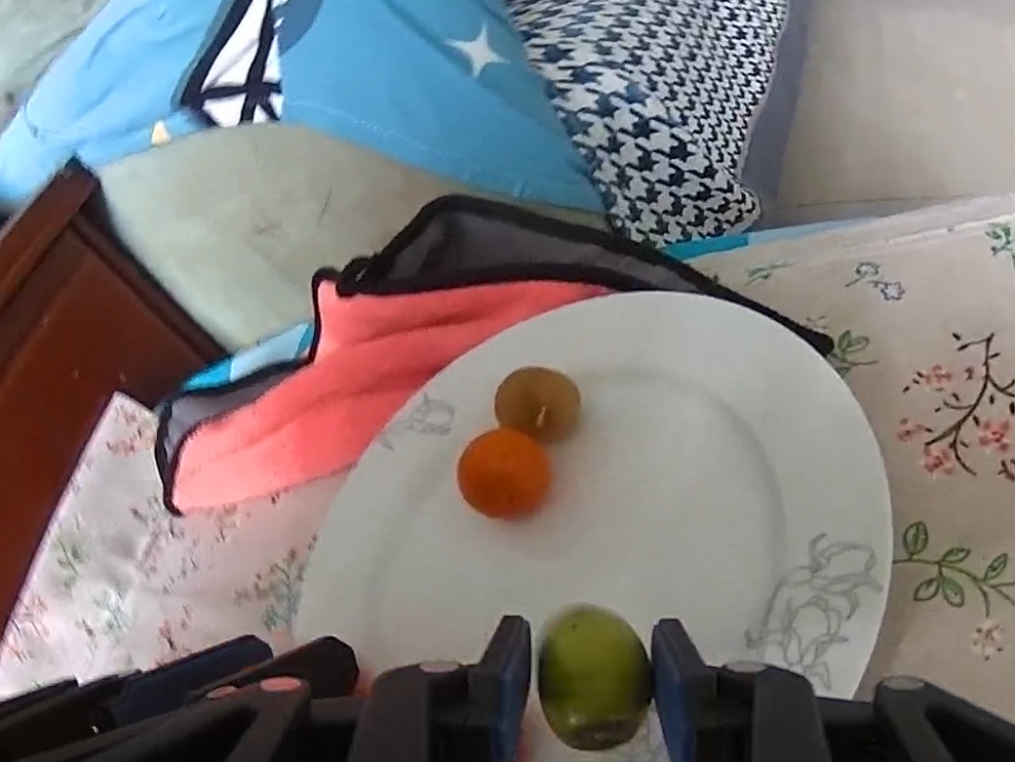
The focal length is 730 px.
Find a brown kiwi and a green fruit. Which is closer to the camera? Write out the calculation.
Brown kiwi: at (536, 404), depth ≈ 23.8 cm
Green fruit: at (595, 677), depth ≈ 13.0 cm
Depths: 13.0 < 23.8
Closer: green fruit
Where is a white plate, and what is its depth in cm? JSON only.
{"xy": [790, 433], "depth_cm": 20.5}
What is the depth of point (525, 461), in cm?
22.7
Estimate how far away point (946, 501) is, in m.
0.189
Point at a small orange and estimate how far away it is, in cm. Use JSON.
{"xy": [504, 474], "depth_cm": 22.7}
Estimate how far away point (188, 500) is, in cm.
34.2
